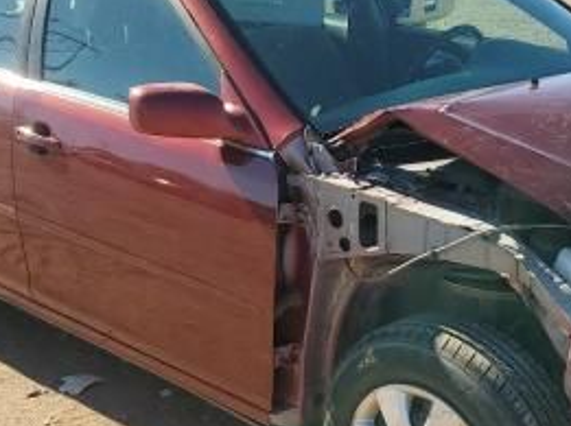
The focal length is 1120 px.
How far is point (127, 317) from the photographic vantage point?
3.71m

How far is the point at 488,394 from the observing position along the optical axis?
8.71 ft

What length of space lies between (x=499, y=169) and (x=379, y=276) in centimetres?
45

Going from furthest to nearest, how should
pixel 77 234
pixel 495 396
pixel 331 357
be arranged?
pixel 77 234 > pixel 331 357 > pixel 495 396

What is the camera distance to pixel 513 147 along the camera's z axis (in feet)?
9.17

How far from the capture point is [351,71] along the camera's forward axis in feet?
11.6

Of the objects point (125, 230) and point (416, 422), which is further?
point (125, 230)

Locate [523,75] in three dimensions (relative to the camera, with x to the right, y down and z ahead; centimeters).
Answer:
(78, -45, 366)

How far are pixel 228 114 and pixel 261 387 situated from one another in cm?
80

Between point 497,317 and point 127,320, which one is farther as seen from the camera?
point 127,320

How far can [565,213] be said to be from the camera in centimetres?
259

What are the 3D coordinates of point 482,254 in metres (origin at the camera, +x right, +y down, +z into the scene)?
(0.48, 0.10, 2.70)

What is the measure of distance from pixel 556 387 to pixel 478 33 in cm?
162

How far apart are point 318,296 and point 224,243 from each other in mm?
323

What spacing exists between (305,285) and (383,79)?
0.77m

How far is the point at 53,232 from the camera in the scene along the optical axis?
389 centimetres

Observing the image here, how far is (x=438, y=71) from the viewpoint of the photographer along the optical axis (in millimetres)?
3649

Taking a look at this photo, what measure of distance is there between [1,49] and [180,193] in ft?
3.91

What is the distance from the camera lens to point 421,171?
308cm

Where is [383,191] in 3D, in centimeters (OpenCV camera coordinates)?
(26, -6, 293)

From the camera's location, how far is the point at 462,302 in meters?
3.06

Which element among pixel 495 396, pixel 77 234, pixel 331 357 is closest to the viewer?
pixel 495 396
